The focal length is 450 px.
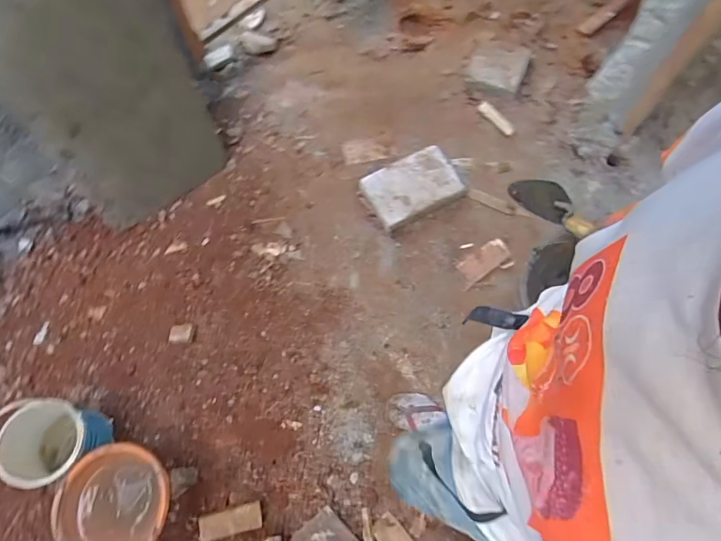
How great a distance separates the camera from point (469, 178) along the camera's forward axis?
1.63m

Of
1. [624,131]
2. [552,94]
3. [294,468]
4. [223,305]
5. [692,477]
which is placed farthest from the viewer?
[552,94]

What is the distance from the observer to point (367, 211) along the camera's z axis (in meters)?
1.56

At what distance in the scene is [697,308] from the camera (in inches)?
7.77

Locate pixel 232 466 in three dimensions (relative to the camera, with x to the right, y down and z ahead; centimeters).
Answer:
(-35.6, 54.7, 124.3)

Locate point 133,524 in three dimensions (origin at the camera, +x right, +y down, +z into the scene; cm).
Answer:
(-53.7, 60.1, 105.6)

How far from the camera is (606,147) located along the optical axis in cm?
169.3

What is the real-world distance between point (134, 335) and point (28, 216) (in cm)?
65.8

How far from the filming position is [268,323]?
139.2 cm

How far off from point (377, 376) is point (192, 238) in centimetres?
78.0

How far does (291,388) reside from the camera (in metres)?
1.32

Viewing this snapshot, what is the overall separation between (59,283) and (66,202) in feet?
1.27

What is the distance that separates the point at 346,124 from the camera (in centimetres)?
168.1

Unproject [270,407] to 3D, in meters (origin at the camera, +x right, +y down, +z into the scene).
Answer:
(-0.263, 0.399, 1.298)

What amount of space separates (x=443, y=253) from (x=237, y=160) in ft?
2.67

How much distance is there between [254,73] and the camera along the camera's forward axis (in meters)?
1.80

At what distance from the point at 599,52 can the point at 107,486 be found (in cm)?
237.7

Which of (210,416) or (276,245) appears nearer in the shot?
(210,416)

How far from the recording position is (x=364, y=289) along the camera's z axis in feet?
4.80

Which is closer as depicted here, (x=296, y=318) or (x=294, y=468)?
(x=294, y=468)

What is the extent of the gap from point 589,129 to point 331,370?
4.413 ft

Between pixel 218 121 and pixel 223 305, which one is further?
pixel 218 121

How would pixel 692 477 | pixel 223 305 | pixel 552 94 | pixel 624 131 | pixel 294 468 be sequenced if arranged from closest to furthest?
1. pixel 692 477
2. pixel 294 468
3. pixel 223 305
4. pixel 624 131
5. pixel 552 94
